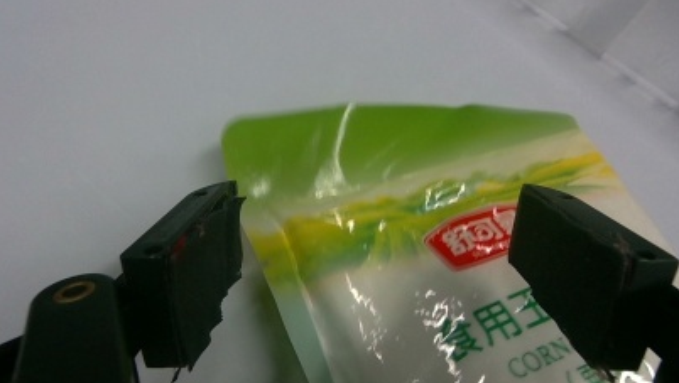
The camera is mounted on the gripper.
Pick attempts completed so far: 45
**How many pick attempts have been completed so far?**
45 pick attempts have been completed so far.

**Pixel (233, 206) and pixel (176, 83): which of them is farther from the lens? Tell me briefly.**
I think pixel (176, 83).

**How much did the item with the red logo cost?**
Can't tell from the photo.

**Less than 0.08 metres from the camera: is that where the bag @ (389, 243) is? Return a boolean.**
false

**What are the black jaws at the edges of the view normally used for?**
Gripping and picking up objects.

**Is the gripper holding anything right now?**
It doesn't seem to be holding anything; its jaws are open around a green and white packet.

